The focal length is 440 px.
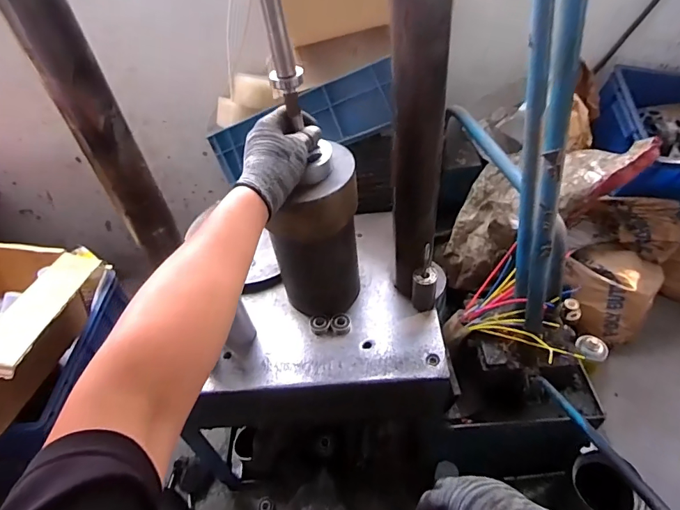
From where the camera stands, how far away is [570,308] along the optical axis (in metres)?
1.006

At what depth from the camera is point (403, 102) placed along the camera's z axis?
1.689 feet

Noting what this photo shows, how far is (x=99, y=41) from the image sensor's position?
3.376 feet

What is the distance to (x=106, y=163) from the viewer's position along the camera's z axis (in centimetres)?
56.2

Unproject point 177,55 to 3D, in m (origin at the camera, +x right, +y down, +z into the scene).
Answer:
(-0.392, -0.481, 1.049)

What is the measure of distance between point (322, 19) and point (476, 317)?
0.630m

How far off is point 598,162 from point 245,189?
0.623 m

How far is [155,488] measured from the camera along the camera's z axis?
1.034 ft

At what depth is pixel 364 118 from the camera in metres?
0.850

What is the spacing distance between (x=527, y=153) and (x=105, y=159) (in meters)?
0.563

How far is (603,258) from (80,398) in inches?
44.82

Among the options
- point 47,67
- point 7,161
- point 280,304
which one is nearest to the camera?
point 47,67

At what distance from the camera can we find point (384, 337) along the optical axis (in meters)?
0.700

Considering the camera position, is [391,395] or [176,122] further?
[176,122]

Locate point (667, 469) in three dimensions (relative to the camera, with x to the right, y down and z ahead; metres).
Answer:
(0.729, 0.477, 0.969)

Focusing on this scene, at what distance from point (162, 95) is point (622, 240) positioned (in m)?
1.214

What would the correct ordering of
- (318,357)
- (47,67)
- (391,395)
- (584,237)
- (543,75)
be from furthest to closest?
1. (584,237)
2. (391,395)
3. (318,357)
4. (543,75)
5. (47,67)

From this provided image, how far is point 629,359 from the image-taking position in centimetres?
112.7

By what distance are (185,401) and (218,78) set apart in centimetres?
90.0

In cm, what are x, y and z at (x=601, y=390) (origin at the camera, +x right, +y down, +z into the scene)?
(63.9, 33.1, 106.3)

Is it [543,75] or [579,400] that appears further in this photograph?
[579,400]

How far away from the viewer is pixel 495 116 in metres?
1.139

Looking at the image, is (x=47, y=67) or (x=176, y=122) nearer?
(x=47, y=67)
